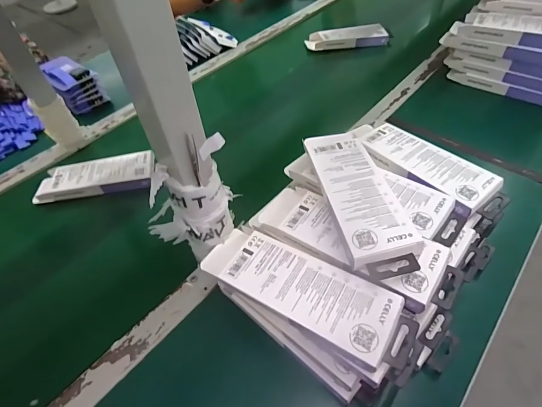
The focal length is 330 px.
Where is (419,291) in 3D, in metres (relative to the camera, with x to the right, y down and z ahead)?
(0.142, 0.084, 0.318)

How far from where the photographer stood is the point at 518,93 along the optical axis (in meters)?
0.674

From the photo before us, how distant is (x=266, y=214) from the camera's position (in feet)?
1.356

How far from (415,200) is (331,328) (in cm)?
18.5

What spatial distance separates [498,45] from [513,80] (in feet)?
0.264

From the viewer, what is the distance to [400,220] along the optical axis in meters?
0.340

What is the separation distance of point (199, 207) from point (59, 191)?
1.223ft

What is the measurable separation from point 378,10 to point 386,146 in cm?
181.6

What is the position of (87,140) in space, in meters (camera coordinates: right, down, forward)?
(-0.372, -0.129, 0.675)

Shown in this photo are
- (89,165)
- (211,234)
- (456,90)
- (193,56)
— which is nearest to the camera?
(211,234)

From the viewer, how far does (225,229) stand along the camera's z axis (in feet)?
1.300

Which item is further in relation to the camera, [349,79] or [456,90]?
[349,79]

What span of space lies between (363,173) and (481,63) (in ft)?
1.641

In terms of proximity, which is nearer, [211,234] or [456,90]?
[211,234]

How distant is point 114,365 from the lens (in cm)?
39.4

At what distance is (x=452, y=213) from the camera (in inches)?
15.24

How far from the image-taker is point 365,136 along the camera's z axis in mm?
472

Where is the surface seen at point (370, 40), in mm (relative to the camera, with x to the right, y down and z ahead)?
(257, -421, 861)

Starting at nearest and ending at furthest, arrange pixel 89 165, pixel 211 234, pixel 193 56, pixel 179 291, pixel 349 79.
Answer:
pixel 211 234 → pixel 179 291 → pixel 89 165 → pixel 193 56 → pixel 349 79

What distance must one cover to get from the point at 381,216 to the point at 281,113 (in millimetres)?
600

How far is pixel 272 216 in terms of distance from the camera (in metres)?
0.409

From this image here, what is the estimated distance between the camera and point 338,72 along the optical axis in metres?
0.958

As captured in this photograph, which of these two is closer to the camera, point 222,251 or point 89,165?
point 222,251
